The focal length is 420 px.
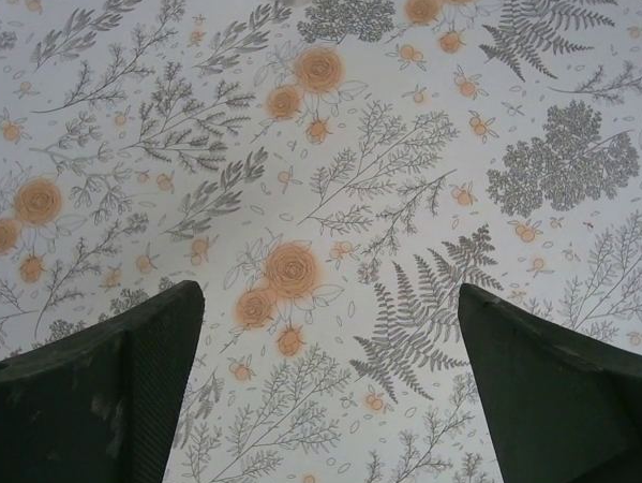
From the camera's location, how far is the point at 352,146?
1.152ft

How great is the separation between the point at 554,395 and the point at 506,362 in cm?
2.3

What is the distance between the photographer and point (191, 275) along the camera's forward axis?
1.125 feet

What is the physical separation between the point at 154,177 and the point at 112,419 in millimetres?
291

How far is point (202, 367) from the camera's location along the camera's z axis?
0.336m

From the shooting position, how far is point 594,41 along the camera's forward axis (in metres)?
0.357

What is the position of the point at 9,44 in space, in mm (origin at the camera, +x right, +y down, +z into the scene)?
(-273, -172, 365)

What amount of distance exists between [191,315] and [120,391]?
4.6 cm

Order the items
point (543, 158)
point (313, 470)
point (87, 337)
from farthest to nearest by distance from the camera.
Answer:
point (543, 158)
point (313, 470)
point (87, 337)

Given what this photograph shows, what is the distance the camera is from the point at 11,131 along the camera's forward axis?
1.172 ft

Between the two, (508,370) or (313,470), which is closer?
(508,370)

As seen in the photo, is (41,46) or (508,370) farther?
(41,46)

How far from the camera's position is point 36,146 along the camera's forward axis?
0.356 meters

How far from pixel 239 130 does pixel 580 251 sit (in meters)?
0.300

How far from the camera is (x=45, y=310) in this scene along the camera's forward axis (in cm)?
34.2

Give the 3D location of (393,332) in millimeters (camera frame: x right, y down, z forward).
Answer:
(58, 72, 336)

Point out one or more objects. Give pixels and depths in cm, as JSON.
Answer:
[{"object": "cloth", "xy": [340, 141], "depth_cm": 35.2}]

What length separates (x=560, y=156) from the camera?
0.348 meters
